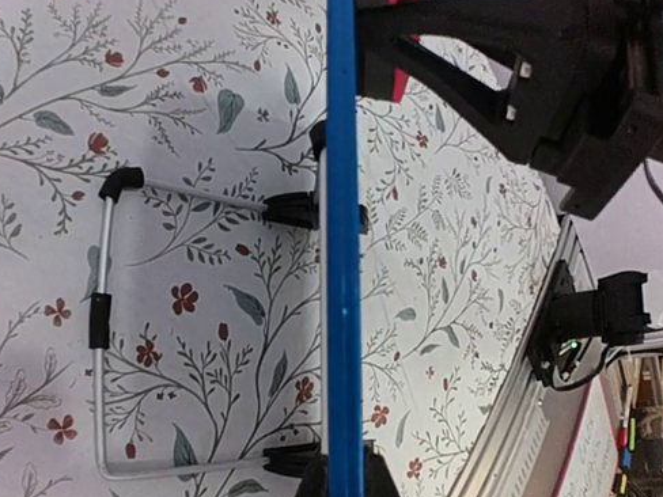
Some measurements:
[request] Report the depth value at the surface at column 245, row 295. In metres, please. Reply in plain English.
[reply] From the look of it, the surface at column 245, row 295 is 0.262 m from the camera.
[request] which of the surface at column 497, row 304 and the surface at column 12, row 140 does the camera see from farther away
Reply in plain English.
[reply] Between the surface at column 497, row 304 and the surface at column 12, row 140, the more distant from the lens is the surface at column 497, row 304.
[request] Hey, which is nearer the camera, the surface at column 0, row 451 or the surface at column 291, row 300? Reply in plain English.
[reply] Between the surface at column 0, row 451 and the surface at column 291, row 300, the one that comes first in depth is the surface at column 0, row 451.
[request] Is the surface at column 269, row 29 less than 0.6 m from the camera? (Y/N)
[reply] Y
